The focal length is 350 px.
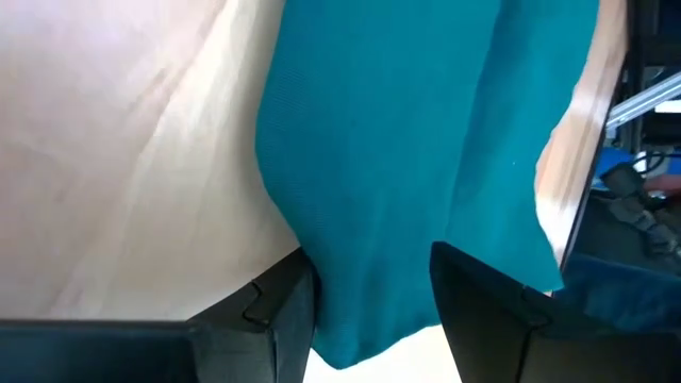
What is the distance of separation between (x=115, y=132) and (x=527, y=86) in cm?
19.7

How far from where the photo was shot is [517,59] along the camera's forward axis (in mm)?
181

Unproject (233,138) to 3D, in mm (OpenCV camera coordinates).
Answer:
(-29, -15, 90)

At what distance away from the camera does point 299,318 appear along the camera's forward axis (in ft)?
0.25

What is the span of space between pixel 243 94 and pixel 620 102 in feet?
1.91

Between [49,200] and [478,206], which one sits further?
[478,206]

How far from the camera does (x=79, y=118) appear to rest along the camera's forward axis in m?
0.07

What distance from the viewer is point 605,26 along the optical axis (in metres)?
0.37

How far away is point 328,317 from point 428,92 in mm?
93

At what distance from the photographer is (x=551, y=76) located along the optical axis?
0.21m

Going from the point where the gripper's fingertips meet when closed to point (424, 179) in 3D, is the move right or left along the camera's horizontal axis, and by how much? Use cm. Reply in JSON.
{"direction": "right", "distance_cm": 2.4}

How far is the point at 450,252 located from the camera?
9.5 centimetres

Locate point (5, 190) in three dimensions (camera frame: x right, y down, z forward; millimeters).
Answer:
(-60, -1, 60)

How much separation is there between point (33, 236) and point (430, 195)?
131 mm

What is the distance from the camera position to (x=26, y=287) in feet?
0.21

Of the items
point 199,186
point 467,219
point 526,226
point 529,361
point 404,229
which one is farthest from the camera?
point 526,226

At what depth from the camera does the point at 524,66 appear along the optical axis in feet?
0.60

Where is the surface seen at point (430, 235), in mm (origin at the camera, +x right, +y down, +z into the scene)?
(40, 18, 158)

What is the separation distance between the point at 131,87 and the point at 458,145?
0.13 metres

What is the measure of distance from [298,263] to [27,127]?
0.06m

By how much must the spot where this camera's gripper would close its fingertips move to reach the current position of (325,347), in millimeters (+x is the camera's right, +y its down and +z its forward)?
(-16, 32, 6)

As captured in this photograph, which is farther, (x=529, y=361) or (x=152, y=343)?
(x=529, y=361)

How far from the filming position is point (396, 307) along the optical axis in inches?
5.57

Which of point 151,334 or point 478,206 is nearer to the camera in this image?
point 151,334

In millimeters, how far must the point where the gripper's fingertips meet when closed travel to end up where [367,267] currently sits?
19

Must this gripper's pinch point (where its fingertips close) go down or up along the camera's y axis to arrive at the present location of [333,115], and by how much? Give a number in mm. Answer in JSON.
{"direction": "up", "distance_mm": 43}

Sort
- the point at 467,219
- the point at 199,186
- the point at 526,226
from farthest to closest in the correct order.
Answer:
the point at 526,226 > the point at 467,219 > the point at 199,186
